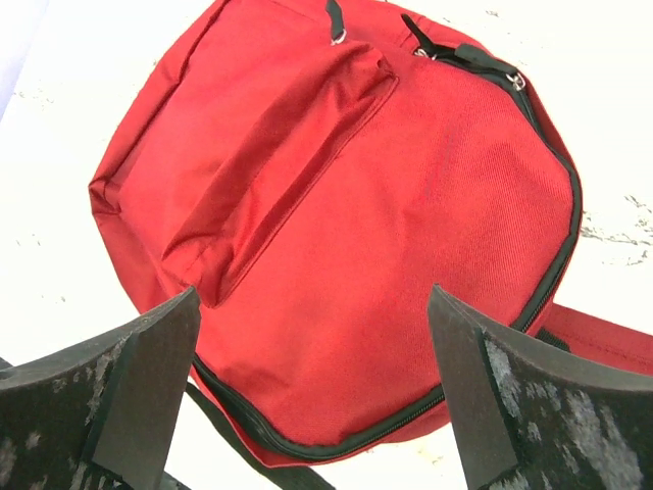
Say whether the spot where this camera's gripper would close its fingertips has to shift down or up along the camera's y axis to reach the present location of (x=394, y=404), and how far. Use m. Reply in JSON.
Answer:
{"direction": "down", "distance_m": 0.076}

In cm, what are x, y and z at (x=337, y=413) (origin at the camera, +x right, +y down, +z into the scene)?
(0.5, 10.8, 25.8)

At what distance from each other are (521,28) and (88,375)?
1.334ft

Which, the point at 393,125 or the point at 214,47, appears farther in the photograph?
the point at 214,47

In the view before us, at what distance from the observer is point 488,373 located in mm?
94

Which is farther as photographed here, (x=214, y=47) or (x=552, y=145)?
(x=214, y=47)

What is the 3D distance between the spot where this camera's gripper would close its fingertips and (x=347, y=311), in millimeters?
126

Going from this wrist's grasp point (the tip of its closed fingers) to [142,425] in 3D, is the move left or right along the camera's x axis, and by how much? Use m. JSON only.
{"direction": "left", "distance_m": 0.043}

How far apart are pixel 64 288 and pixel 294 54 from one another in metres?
0.405

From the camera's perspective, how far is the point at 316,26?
32.2cm

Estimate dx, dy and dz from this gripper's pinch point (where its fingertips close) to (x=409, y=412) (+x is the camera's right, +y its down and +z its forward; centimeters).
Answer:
(5.3, 7.6, 8.2)

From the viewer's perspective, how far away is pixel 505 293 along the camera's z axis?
0.760ft

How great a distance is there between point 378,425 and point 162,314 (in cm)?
17.0

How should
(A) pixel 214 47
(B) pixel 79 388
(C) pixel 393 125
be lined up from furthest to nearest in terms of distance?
(A) pixel 214 47 → (C) pixel 393 125 → (B) pixel 79 388

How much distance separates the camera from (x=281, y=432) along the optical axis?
27.2 centimetres

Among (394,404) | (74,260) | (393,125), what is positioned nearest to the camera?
(394,404)

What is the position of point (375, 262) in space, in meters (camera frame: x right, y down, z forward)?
(0.031, 0.011, 0.271)

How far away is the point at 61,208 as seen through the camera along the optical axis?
52.3 cm

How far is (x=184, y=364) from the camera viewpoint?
5.21 inches

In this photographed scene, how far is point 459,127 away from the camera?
26.5 cm

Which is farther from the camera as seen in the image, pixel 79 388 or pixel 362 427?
pixel 362 427

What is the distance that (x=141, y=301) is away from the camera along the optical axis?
1.263 feet

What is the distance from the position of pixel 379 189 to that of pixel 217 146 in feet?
0.411

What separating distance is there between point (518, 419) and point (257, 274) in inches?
9.37

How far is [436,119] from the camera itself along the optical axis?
0.274 meters

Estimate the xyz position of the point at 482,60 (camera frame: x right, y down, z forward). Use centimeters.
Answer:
(10.4, -12.7, 27.1)

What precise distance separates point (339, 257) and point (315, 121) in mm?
99
